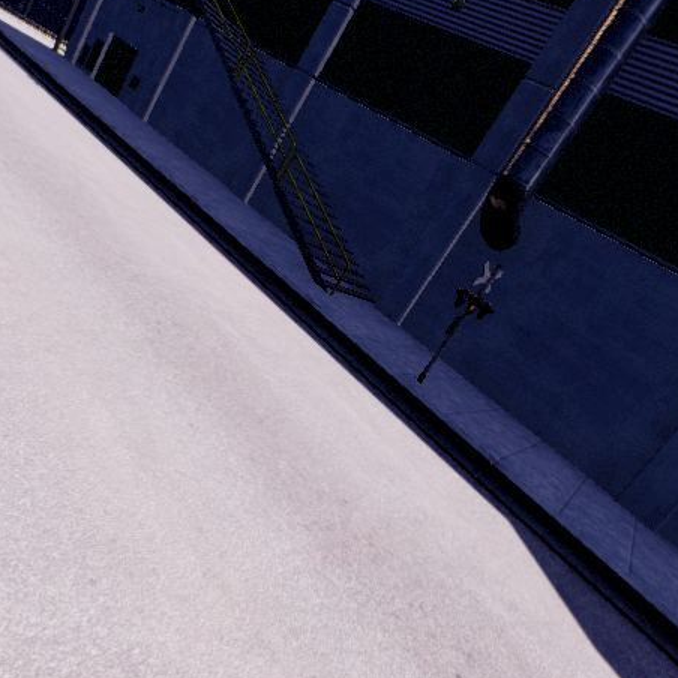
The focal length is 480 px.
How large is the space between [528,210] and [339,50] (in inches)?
359

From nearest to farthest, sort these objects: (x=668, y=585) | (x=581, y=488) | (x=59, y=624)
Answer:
(x=59, y=624), (x=668, y=585), (x=581, y=488)

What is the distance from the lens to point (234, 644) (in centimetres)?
303

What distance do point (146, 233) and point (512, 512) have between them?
7.97m

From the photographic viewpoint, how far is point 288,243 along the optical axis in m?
15.6

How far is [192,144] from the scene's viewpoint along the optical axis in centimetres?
2019

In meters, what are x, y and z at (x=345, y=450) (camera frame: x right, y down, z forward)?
(0.11, 1.39, 6.02)

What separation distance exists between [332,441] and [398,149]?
1134cm

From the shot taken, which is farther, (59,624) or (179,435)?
(179,435)

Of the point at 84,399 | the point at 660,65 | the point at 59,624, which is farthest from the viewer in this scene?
the point at 660,65

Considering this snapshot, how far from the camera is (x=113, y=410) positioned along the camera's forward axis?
4.35 metres

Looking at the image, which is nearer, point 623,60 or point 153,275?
point 153,275

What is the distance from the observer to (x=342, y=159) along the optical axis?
1580 cm

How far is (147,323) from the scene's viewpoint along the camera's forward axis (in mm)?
6119

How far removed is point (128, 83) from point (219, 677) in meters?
26.3

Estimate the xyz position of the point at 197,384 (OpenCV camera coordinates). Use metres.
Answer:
(-1.54, 0.50, 5.48)

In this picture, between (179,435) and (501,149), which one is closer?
(179,435)

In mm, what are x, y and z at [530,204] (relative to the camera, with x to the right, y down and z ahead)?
(5060, -3534, 12193)

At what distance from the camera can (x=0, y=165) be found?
26.5 feet

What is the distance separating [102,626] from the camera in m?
2.74

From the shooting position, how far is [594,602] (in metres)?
6.11

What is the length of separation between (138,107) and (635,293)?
21602 millimetres

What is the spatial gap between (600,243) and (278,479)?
10.1m
